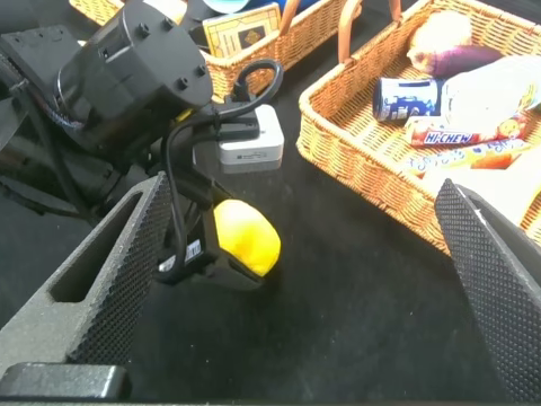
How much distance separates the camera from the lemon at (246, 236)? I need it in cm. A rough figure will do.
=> 30
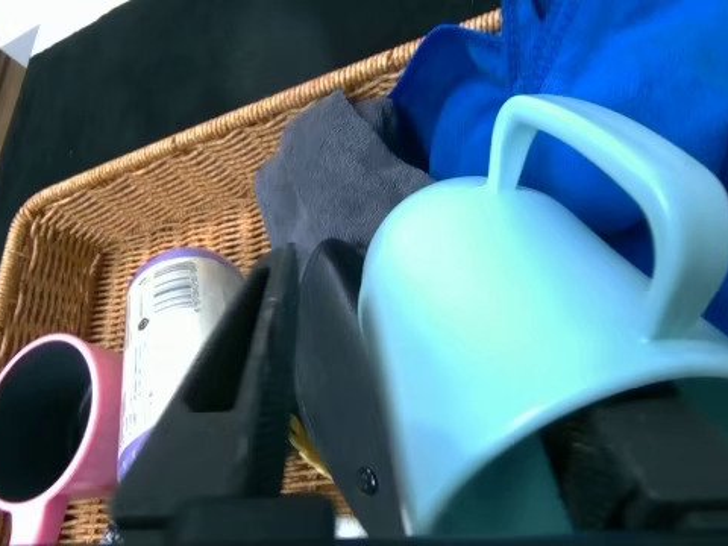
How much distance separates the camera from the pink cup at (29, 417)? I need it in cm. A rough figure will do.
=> 28
